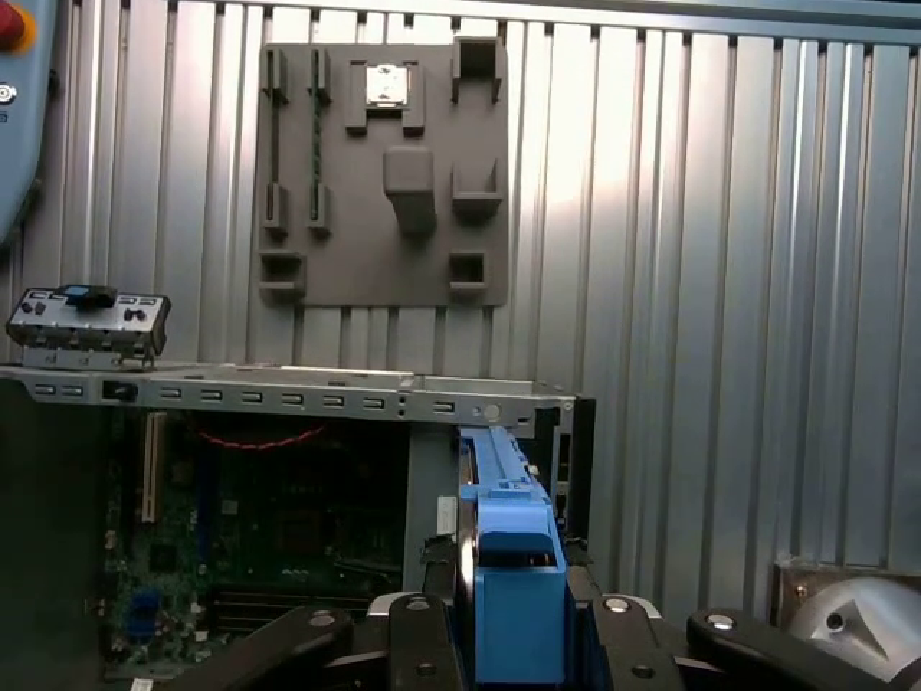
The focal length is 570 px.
Can the hand, opened 9cm, get around the plate? (yes/no)
=> No.
What's the distance to the plate from the camera position in cm? Number only.
=> 47.3
